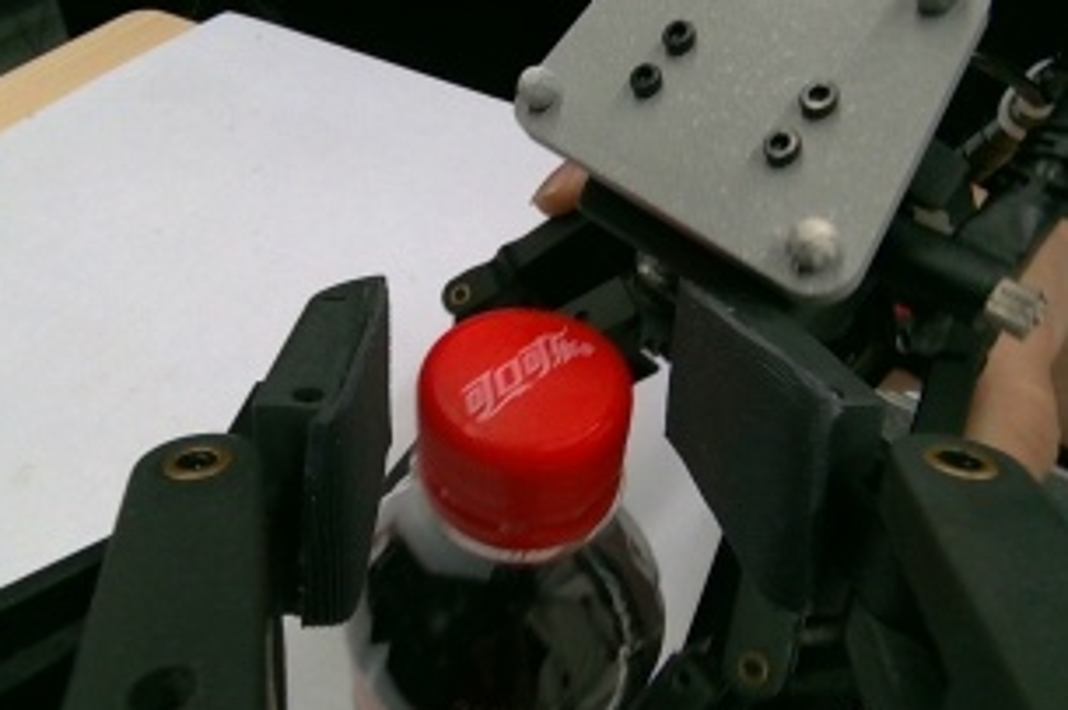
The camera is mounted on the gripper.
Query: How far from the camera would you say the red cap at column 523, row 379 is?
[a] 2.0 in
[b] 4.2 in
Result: b
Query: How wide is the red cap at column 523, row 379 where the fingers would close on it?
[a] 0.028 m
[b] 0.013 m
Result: a
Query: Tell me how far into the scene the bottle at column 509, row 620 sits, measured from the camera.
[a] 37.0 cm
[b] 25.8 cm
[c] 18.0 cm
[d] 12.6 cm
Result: d
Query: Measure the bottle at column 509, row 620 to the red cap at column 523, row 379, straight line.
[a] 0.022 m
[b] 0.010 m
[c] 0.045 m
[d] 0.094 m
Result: c
